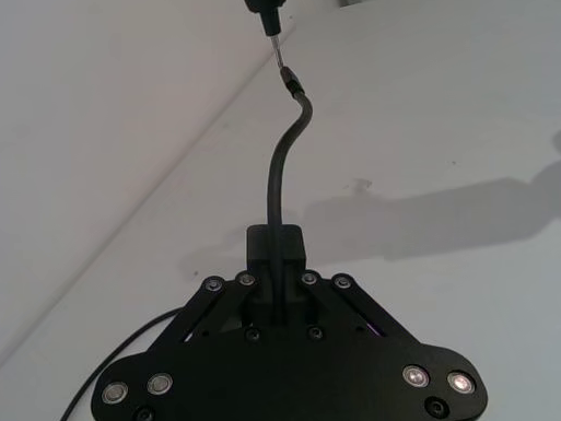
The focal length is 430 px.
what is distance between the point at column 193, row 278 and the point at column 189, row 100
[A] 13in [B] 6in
A
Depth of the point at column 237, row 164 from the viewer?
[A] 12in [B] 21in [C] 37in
B
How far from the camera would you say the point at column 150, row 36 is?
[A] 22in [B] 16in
A
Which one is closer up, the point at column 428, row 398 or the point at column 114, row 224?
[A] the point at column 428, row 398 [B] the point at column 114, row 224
A
